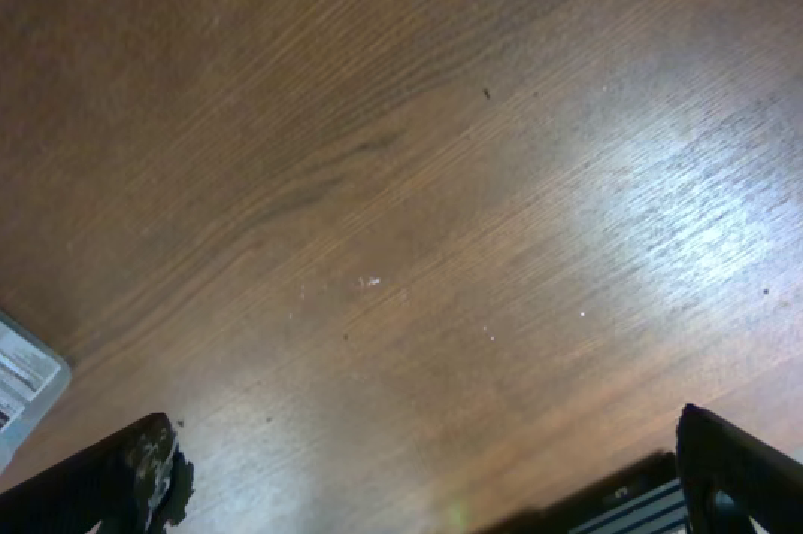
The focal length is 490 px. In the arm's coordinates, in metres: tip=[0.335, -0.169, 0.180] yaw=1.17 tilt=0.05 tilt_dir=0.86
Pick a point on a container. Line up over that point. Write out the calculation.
Container: at (2, 376)
Where the gripper would land: (394, 180)
Gap right in the image ≈ -0.220 m
Gap up in the image ≈ -0.100 m
Image right, in the arm's axes = (cos(yaw), sin(yaw)) = (cos(1.17), sin(1.17)) = (0.390, 0.921)
Image up, in the arm's axes = (-sin(yaw), cos(yaw)) = (-0.921, 0.390)
Move = gap right · image right + gap up · image up = -0.220 · (0.390, 0.921) + (-0.100) · (-0.921, 0.390) = (0.006, -0.242) m
Target = tip + move = (0.335, -0.169) + (0.006, -0.242) = (0.341, -0.411) m
Distance to move = √(0.006² + (-0.242)²) = 0.242 m
Lined up to begin with (within 0.02 m)? 0.242 ≥ 0.02, so no
